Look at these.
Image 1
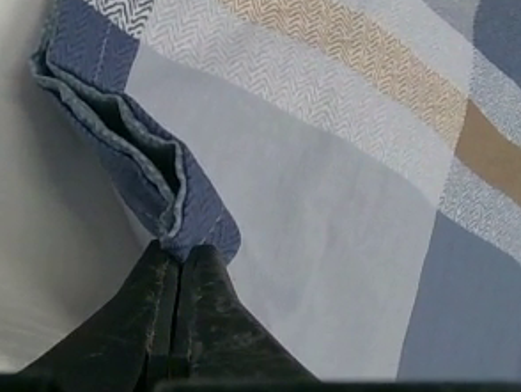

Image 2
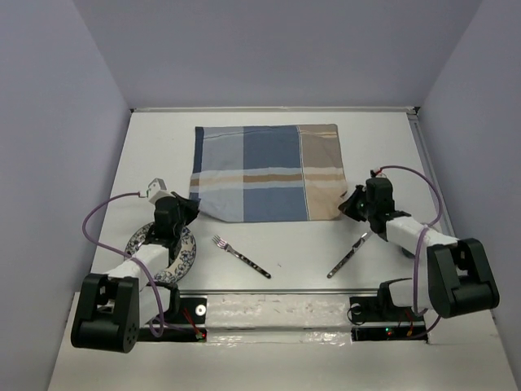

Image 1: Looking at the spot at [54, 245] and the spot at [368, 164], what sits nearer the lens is the spot at [54, 245].
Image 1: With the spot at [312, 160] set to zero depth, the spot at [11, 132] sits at -6.3 centimetres.
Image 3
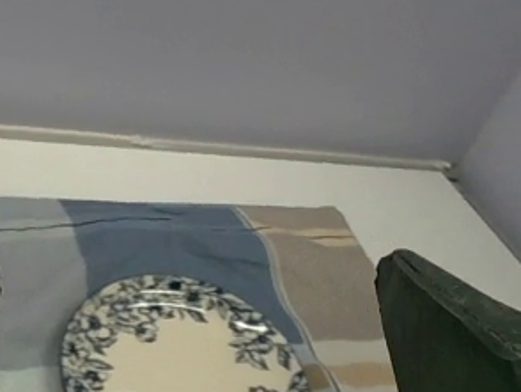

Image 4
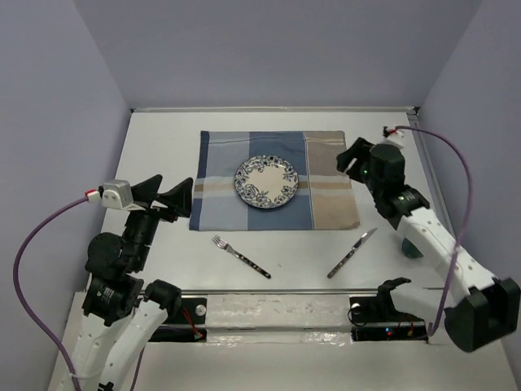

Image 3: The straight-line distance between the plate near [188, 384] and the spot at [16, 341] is 14.4 centimetres.
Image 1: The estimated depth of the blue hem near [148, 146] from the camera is 17.4 centimetres.
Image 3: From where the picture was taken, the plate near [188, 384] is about 57.7 centimetres away.
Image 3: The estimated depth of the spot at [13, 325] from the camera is 55.3 centimetres.
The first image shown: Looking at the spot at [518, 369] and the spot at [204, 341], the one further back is the spot at [518, 369].
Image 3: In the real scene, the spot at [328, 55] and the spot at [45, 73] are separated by 35.6 centimetres, point to point.
